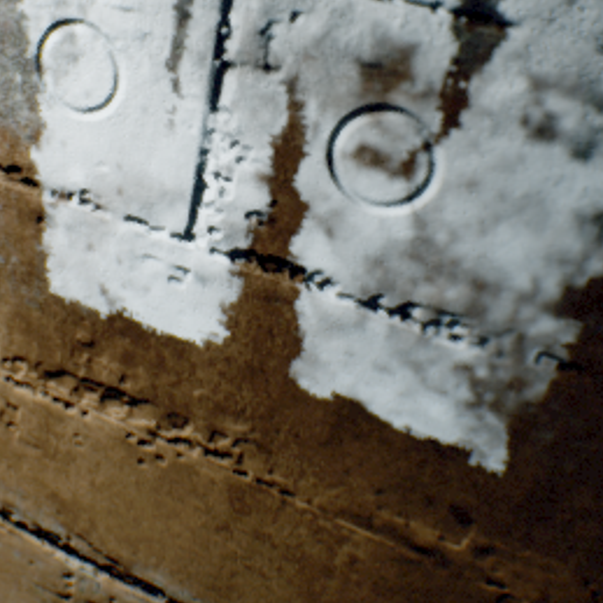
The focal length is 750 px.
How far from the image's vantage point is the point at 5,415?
1171mm

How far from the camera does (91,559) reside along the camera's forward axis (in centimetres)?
127

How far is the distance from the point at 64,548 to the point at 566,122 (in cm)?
102

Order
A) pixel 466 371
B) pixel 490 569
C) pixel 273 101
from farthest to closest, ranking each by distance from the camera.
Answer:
pixel 490 569 > pixel 466 371 > pixel 273 101

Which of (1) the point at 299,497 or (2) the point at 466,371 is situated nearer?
(2) the point at 466,371

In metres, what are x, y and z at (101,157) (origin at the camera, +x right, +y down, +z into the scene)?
(-0.25, -0.18, 0.88)

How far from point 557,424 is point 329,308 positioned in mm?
274

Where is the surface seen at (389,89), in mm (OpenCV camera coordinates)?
(89, -218, 740)

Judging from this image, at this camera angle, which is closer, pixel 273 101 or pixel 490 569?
pixel 273 101

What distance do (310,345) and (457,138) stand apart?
1.04 ft

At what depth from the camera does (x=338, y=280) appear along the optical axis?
34.4 inches

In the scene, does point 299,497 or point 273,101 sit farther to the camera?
point 299,497

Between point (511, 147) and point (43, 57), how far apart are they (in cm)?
54

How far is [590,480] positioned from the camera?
0.91m

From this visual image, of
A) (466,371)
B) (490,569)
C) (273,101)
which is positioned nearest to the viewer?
(273,101)

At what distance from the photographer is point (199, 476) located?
3.62 ft

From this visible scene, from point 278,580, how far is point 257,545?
0.20 feet

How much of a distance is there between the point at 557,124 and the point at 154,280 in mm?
514

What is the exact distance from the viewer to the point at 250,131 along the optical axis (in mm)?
808

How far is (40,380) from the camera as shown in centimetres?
111

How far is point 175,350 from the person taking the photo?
3.28 ft

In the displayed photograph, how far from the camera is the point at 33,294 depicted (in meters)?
1.03

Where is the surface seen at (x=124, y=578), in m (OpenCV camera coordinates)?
(-0.28, 0.42, 1.27)
